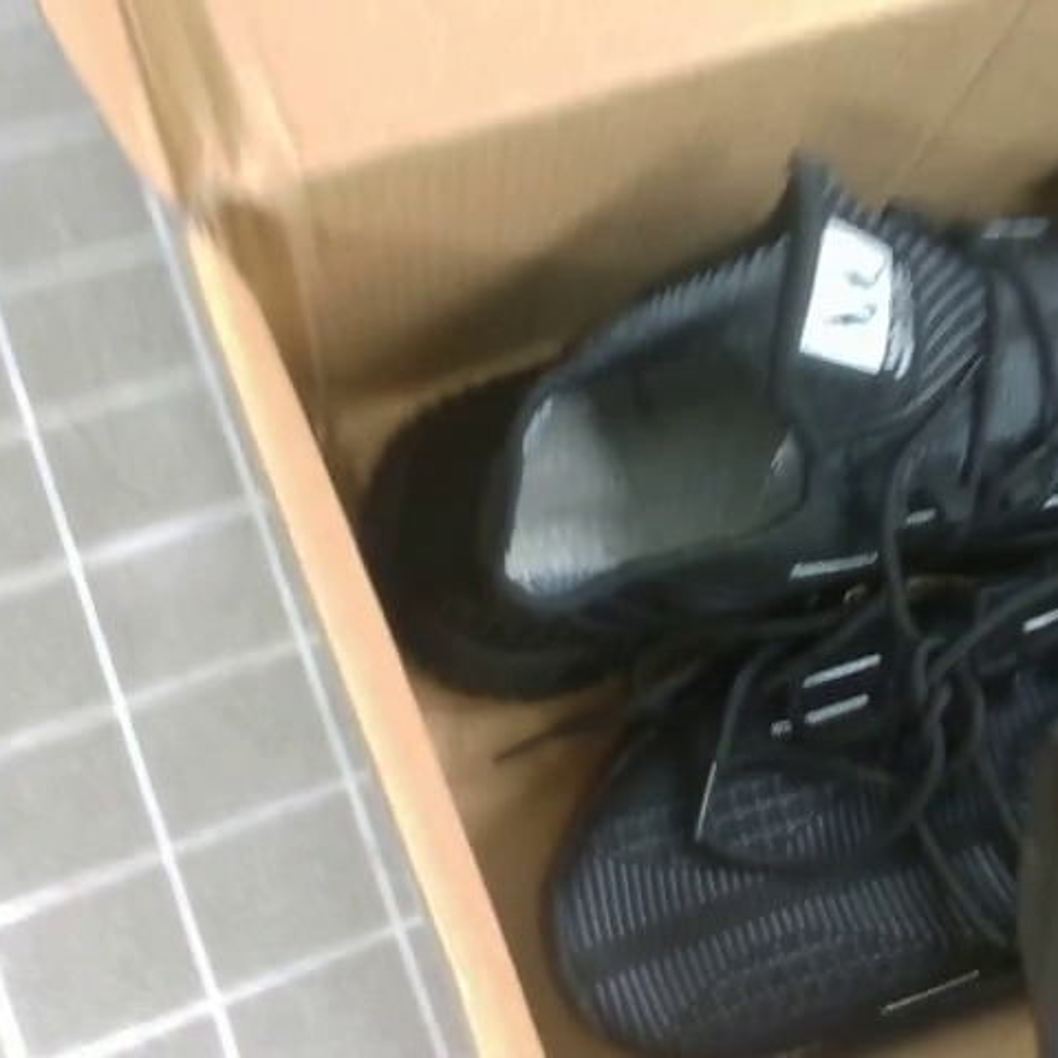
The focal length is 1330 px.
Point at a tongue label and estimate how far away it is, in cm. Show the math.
Location: (854, 281)
Edge pixels: (852, 368), (877, 240)
Apparent size = sqrt((877 - 852)**2 + (368 - 240)**2) = 130 px
Actual size ~ 2.9 cm
Distance = focal length * actual size / apparent size = 1330 * 2.9 / 130 = 29.7 cm
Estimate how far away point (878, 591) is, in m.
0.330
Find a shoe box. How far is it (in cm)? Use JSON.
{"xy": [422, 188], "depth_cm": 27.7}
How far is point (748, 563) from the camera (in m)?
0.307
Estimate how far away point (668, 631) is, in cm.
33.0
